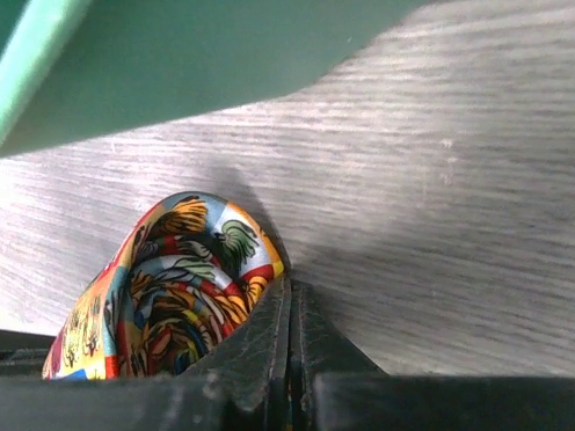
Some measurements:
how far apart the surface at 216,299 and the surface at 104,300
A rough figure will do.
4 centimeters
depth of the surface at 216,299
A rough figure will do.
15 centimeters
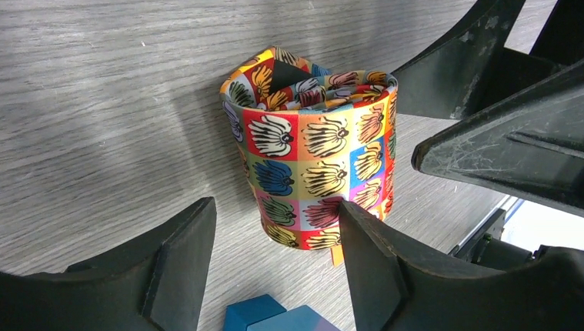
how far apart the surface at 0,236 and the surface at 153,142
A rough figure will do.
6 centimeters
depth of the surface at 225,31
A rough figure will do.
15 centimeters
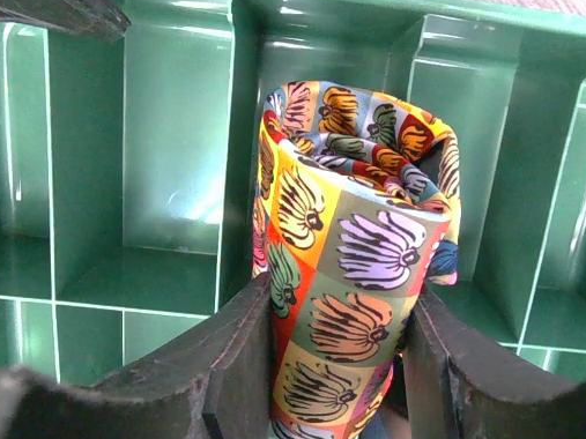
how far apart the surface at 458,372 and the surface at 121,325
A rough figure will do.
23 centimeters
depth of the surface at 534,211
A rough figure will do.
19 centimeters
